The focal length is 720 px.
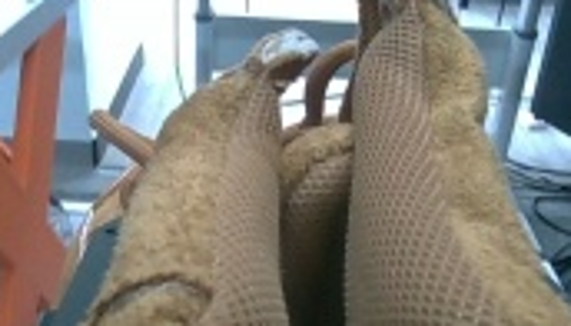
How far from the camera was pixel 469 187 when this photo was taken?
0.271 ft

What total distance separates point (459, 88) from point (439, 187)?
0.019m

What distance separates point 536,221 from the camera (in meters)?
1.736

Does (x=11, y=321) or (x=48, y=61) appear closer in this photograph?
(x=11, y=321)

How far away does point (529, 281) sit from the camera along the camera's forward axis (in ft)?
0.240

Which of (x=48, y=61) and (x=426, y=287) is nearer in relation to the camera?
(x=426, y=287)

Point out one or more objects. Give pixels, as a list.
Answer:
- boot (356, 324)

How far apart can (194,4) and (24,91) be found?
153.6cm

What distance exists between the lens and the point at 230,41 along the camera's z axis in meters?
1.758

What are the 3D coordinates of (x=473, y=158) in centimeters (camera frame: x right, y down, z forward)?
(2.2, 0.0, 8.7)

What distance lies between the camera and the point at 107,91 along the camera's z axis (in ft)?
6.511

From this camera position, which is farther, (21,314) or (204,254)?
(21,314)

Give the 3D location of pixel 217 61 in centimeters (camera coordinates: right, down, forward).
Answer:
(-17.0, -24.5, 178.1)

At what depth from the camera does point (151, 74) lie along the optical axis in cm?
239.6

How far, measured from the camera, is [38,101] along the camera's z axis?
0.289 metres

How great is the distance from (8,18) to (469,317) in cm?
23.4

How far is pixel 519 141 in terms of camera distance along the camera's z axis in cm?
209.7
